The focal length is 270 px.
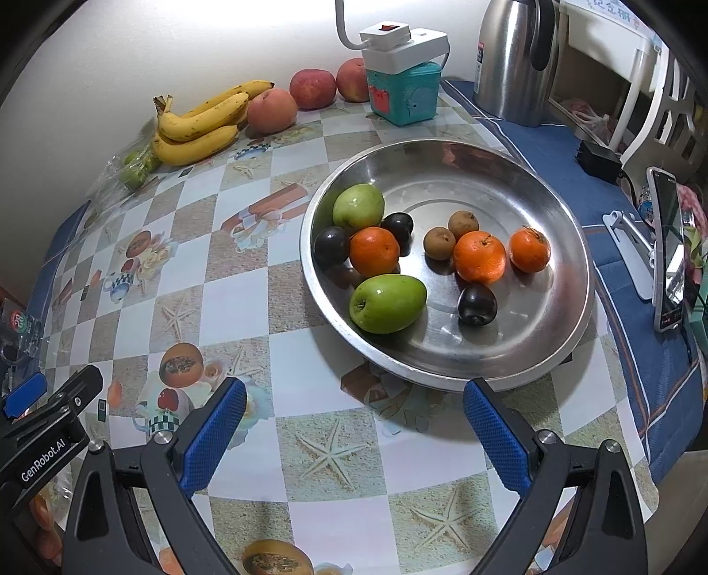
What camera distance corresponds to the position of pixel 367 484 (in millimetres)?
145

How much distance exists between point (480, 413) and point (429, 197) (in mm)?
208

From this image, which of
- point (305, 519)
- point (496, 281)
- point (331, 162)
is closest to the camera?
point (305, 519)

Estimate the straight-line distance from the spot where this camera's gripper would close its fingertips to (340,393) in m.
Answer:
0.051

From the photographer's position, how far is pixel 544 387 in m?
0.154

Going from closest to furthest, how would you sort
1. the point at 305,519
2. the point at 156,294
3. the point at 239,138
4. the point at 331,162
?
the point at 305,519 → the point at 156,294 → the point at 331,162 → the point at 239,138

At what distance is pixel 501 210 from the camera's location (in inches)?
8.66

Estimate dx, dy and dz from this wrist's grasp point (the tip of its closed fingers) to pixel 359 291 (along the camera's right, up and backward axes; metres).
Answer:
(0.003, 0.044, -0.034)

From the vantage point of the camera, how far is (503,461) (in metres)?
0.065

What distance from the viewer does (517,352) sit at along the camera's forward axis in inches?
6.46

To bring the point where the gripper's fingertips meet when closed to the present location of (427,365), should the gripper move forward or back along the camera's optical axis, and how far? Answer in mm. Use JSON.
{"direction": "forward", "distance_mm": 35}

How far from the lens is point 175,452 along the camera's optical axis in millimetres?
54

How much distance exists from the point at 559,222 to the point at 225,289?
305 millimetres

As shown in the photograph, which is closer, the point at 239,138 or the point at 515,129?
the point at 515,129

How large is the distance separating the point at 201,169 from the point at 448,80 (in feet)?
1.560

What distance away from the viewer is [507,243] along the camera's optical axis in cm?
20.6

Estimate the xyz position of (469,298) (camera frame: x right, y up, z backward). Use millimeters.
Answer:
(77, 4, -167)

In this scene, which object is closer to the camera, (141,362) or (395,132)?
(141,362)

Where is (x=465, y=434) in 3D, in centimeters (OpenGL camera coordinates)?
(7.4, -8.5, -15.1)

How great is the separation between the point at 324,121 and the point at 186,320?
0.315 meters

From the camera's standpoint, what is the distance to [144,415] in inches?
6.92

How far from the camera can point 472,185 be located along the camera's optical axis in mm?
234

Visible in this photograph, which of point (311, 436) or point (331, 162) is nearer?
point (311, 436)

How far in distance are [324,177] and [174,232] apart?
0.188m

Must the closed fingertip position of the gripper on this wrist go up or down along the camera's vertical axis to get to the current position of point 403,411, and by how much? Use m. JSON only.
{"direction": "down", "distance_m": 0.033}

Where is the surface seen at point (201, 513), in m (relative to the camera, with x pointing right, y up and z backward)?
(-0.118, -0.163, -0.138)

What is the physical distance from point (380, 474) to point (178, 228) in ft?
1.057
